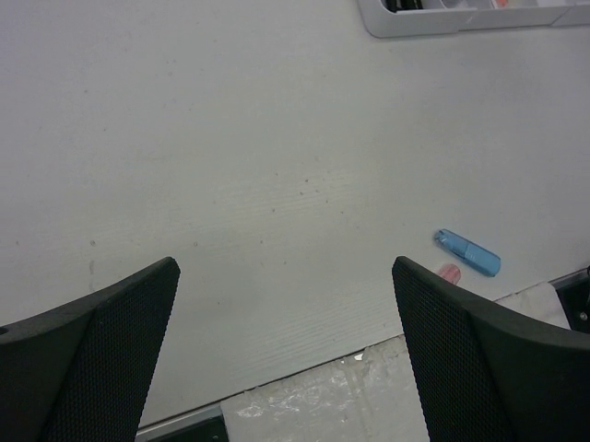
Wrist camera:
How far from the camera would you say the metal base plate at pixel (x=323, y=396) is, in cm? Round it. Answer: Roughly 35 centimeters
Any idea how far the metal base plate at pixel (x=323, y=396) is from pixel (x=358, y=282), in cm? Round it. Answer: Roughly 12 centimeters
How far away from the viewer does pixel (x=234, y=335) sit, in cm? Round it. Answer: Roughly 34 centimeters
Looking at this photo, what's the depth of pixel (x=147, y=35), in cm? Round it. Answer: Roughly 38 centimeters
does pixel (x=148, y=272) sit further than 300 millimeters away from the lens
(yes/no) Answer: No
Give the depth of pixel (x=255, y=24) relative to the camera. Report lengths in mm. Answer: Roughly 414 millimeters
